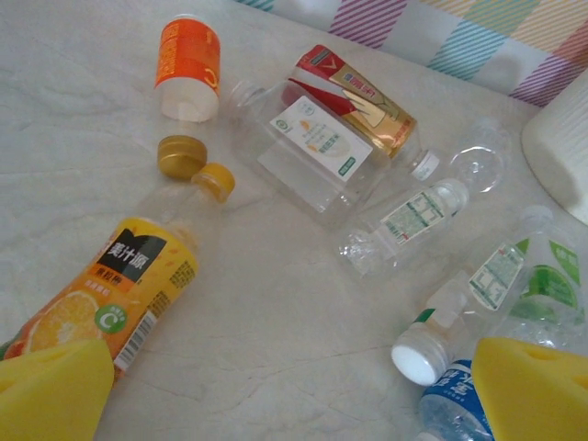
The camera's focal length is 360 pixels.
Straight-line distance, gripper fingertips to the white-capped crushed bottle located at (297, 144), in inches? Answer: 9.7 in.
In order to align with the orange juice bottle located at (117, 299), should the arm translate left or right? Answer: Left.
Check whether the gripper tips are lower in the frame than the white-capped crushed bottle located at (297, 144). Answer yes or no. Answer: Yes.
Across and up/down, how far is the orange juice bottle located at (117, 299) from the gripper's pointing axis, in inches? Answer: Left 3.8 in; down 2.2 in.
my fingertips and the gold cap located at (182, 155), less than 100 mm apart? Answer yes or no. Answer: No.
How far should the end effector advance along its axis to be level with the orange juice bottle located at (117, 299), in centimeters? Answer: 9.4 cm.
